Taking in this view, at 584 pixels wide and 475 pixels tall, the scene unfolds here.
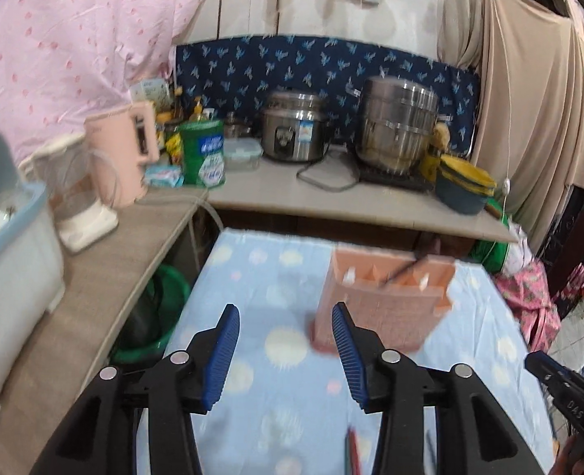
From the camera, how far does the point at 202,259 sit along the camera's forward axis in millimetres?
828

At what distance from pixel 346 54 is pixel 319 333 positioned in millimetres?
1066

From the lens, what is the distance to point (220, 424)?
23.2 cm

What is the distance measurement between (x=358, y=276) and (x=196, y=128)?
52.8 centimetres

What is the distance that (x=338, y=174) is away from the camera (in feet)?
2.812

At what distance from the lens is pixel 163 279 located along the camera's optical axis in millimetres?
667

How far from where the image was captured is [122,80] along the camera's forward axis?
63.4 cm

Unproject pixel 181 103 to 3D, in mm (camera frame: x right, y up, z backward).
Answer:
(-457, 566, -879)

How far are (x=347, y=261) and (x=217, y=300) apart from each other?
0.716 ft

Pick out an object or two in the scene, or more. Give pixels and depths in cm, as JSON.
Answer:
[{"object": "side shelf", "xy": [91, 304], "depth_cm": 29.1}, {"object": "pink kettle", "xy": [119, 152], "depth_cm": 46.1}]

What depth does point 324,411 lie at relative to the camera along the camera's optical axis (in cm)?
26.2

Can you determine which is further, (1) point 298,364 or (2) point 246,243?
(2) point 246,243

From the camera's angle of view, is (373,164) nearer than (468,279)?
No

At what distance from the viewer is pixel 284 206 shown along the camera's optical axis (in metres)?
0.638

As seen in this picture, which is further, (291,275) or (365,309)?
(291,275)

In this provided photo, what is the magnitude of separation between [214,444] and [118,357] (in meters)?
0.376

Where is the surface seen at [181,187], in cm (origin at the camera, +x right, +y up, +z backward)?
(-29.8, 13.7, -62.8)

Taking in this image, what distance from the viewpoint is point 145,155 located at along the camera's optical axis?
529mm
